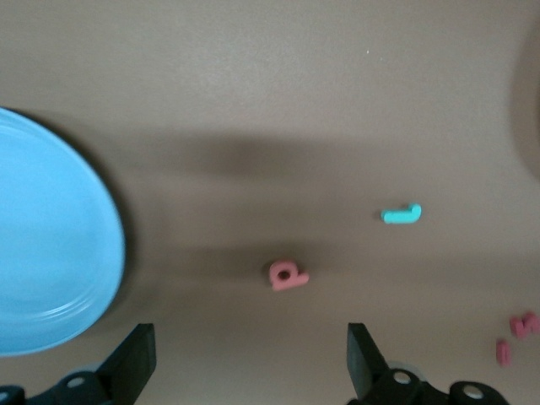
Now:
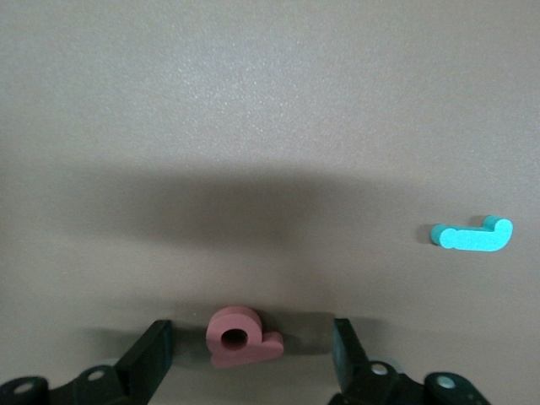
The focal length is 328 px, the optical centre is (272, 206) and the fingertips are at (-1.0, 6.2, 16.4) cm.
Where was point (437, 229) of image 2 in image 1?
[383, 212]
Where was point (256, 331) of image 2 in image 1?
[294, 271]
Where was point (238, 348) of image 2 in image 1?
[285, 280]
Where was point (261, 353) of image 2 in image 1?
[297, 282]
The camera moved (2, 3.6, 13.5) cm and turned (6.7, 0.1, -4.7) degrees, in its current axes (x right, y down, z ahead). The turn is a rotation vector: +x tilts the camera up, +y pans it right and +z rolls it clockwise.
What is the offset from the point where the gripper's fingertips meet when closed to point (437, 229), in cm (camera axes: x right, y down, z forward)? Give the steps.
In image 1: (383, 212)
Lens distortion: small
With the camera's turn undone = (383, 212) rotated by (-6.7, -0.1, 4.7) degrees = (381, 260)
Disparity in x = 381 - 437 = -56 px
Pixels from centre = 381 - 272 = 109 px
Depth = (focal length * move right - pixels from centre * move ahead) / disparity = (328 * 2 - 109 * 13.5) / (-56) = (656 - 1471.5) / (-56) = -815.5 / (-56) = 14.6 cm
Right of the camera = (x - centre x) * depth / focal length = (437 - 272) * 14.6 / 328 = 7.3 cm
Down from the camera = (y - centre y) * depth / focal length = (229 - 206) * 14.6 / 328 = 1.0 cm
From the fingertips = (right, down, depth) - fingertips = (7.3, 1.0, 14.6) - (-1.0, 6.2, 16.4) = (8.3, -5.2, -1.8) cm
Between the fingers? no
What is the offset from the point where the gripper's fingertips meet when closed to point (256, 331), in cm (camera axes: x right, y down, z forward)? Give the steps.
In image 1: (294, 271)
Lens distortion: small
With the camera's turn undone = (294, 271) rotated by (-6.7, -0.1, 4.7) degrees = (287, 314)
Disparity in x = 287 - 256 = 31 px
Pixels from centre = 287 - 272 = 15 px
Depth = (focal length * move right - pixels from centre * move ahead) / disparity = (328 * 2 - 15 * 13.5) / 31 = (656 - 202.5) / 31 = 453.5 / 31 = 14.6 cm
Right of the camera = (x - centre x) * depth / focal length = (256 - 272) * 14.6 / 328 = -0.7 cm
Down from the camera = (y - centre y) * depth / focal length = (331 - 206) * 14.6 / 328 = 5.6 cm
From the fingertips = (right, down, depth) - fingertips = (-0.7, 5.6, 14.6) - (-1.0, 6.2, 16.4) = (0.3, -0.6, -1.8) cm
Between the fingers? yes
